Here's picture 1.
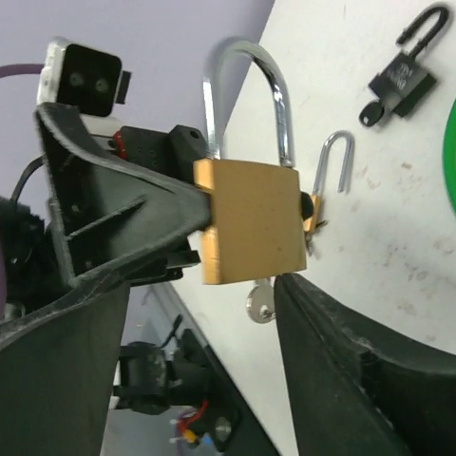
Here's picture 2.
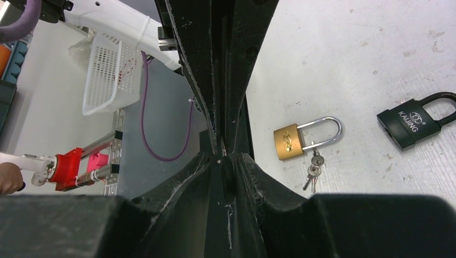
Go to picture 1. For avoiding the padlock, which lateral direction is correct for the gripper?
Left.

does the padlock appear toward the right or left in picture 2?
Right.

